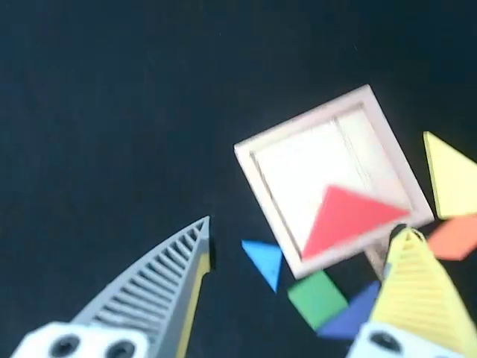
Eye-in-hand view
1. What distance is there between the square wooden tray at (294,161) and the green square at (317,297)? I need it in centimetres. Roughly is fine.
11 cm
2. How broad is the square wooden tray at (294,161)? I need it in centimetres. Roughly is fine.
12 cm
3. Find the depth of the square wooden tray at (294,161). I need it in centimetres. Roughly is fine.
28 cm
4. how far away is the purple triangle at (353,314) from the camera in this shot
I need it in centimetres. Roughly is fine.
28 cm
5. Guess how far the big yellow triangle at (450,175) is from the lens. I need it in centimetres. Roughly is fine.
28 cm
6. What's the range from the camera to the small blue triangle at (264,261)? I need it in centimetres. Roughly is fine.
28 cm
